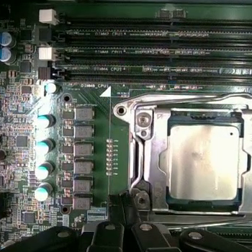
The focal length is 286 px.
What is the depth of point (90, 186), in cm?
16.3
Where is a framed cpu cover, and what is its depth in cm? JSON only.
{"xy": [158, 155], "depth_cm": 16.0}
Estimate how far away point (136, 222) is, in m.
0.13
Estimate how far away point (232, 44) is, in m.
0.16
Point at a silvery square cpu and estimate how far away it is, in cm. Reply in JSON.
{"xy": [202, 163], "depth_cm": 15.8}
